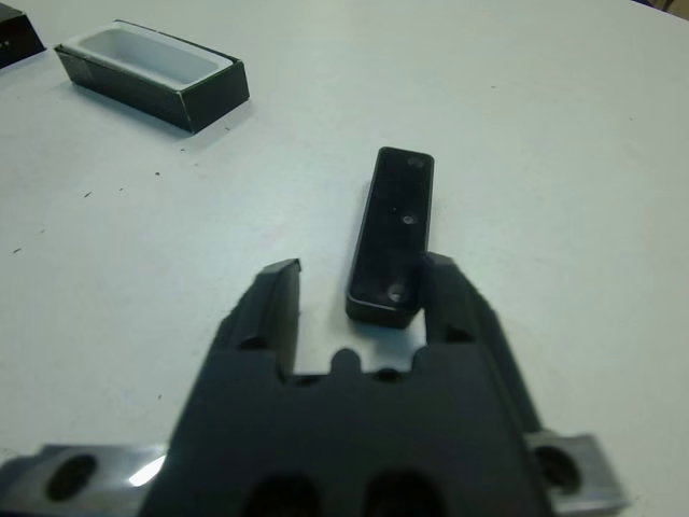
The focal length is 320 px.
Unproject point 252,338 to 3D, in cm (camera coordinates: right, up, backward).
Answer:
(-2.4, -1.4, -7.4)

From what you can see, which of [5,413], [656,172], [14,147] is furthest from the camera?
[656,172]

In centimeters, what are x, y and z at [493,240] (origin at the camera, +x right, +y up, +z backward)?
(6.6, 1.7, -15.3)

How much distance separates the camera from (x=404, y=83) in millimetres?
227

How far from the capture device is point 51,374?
10.5 centimetres

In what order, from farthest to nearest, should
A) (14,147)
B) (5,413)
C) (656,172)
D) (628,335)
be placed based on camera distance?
(656,172) > (14,147) > (628,335) > (5,413)

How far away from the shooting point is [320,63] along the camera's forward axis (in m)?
0.234

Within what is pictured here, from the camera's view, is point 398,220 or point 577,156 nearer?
point 398,220

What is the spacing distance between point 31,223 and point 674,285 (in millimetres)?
294

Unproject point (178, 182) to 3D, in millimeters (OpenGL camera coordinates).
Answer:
(-87, 46, -157)

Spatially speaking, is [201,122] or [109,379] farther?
[201,122]

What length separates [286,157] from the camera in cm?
17.3

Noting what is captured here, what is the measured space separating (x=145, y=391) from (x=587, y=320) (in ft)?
0.557

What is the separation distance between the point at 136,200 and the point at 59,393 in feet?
0.285

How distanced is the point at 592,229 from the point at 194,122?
0.217 meters

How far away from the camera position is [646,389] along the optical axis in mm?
119

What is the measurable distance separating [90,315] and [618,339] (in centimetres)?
20.6

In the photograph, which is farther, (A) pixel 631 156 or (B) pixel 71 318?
(A) pixel 631 156

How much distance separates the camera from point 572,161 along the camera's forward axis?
0.193 meters

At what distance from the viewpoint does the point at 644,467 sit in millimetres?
104

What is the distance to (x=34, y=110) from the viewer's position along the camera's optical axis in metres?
0.180

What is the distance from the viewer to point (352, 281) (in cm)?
11.4

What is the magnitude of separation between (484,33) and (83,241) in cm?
34.6
